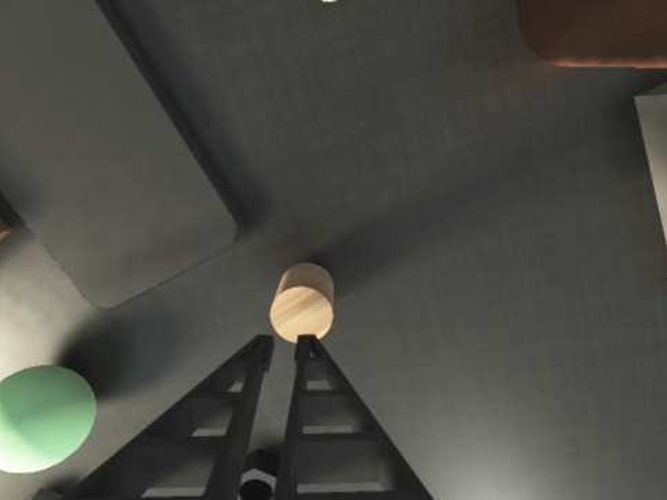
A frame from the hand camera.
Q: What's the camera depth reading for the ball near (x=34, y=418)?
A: Around 17.7 centimeters
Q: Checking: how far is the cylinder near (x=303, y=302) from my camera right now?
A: Around 16.9 centimeters
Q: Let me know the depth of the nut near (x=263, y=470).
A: Around 21.3 centimeters
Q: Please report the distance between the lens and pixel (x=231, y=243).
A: Around 18.5 centimeters
